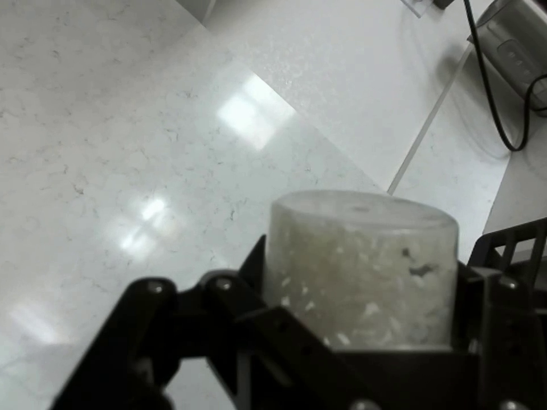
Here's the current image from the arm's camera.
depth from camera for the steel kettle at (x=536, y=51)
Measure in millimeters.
651 millimeters
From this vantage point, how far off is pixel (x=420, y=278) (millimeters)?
120 millimeters
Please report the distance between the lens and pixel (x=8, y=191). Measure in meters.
0.373 meters
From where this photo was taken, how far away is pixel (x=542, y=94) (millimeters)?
674 millimeters
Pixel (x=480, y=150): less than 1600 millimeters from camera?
Yes
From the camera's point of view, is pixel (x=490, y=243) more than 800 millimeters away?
No
